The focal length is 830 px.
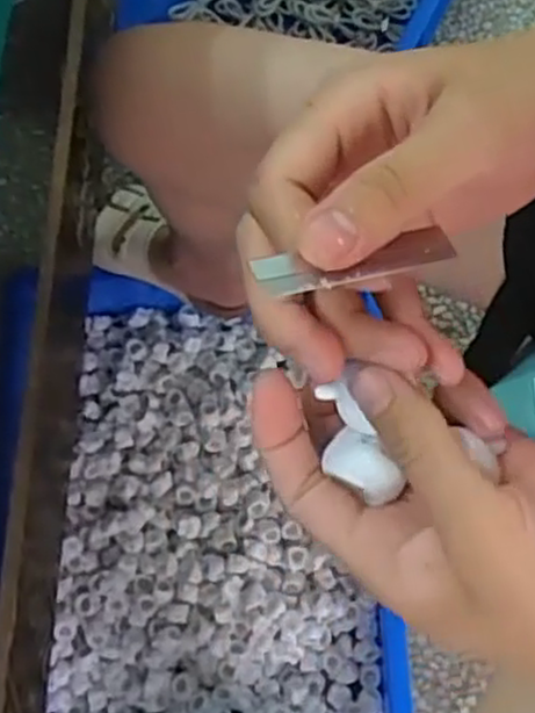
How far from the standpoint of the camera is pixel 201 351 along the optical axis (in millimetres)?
964

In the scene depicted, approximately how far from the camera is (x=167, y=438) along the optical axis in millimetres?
939

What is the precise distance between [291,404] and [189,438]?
2.266ft

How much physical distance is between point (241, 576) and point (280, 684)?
121 millimetres

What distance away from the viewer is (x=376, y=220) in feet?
0.664

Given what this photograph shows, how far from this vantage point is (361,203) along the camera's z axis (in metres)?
0.202

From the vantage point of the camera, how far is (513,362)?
568mm

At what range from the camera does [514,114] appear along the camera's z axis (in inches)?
8.22

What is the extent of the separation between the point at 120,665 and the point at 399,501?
746 mm

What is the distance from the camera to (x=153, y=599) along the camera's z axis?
0.901m

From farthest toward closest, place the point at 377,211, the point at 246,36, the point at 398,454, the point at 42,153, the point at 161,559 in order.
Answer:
the point at 42,153 → the point at 161,559 → the point at 246,36 → the point at 398,454 → the point at 377,211

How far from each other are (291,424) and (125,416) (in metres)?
0.728

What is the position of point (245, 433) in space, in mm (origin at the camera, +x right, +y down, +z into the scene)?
(-23, 84, 936)

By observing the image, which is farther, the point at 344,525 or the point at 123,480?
the point at 123,480

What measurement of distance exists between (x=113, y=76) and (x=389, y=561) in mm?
367

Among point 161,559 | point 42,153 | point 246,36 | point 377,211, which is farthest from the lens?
point 42,153

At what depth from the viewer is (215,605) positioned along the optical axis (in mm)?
880

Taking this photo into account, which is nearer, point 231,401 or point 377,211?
point 377,211

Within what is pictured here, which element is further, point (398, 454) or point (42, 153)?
point (42, 153)

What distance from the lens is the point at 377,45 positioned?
41.69 inches

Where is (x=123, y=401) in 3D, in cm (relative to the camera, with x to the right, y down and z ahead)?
(-16.0, 4.8, 96.5)

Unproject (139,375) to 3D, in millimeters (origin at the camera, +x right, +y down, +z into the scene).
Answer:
(-143, 20, 968)

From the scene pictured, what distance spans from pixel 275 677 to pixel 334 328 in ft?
2.457
